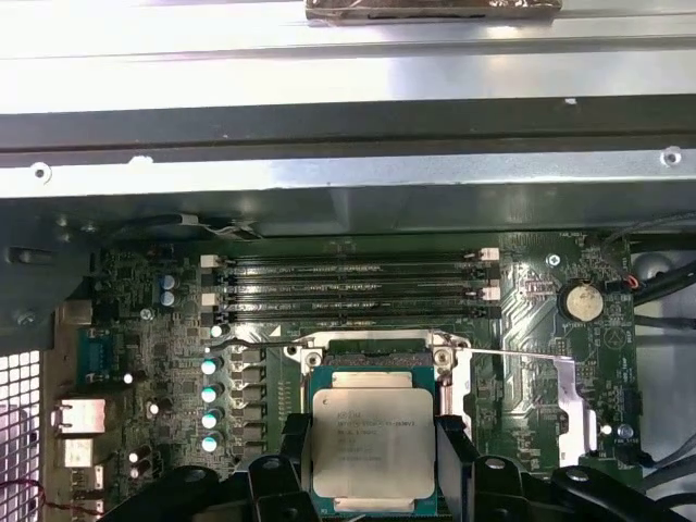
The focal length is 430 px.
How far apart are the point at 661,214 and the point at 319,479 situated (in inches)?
7.69

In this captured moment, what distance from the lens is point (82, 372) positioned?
230 millimetres

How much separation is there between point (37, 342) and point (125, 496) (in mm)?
96

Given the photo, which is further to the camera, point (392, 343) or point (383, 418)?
point (392, 343)

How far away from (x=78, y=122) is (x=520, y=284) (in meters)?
0.217

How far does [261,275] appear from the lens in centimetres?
24.0

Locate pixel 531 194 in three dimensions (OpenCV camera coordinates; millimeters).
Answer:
(65, -25, 149)

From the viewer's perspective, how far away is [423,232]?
0.239 metres

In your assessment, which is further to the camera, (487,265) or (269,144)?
(487,265)

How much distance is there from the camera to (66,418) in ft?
0.694

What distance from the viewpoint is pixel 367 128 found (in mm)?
93

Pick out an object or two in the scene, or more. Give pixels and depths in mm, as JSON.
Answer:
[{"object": "cpu", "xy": [370, 436], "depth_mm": 152}]

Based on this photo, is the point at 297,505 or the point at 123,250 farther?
the point at 123,250

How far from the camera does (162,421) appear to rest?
9.43 inches

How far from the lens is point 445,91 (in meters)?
0.270

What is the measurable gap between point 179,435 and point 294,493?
0.168 metres

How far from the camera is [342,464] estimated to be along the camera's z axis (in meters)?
0.151

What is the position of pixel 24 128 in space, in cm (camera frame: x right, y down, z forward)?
(-7.2, -3.1, 9.5)
